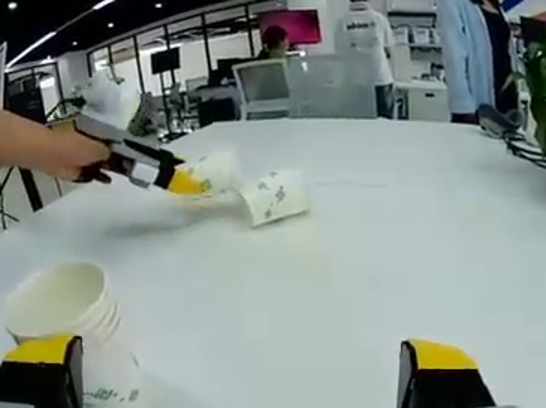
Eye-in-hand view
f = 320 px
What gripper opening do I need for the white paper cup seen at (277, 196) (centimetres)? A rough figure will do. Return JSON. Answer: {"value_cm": 8}
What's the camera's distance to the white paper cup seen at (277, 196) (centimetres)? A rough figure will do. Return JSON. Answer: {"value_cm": 41}
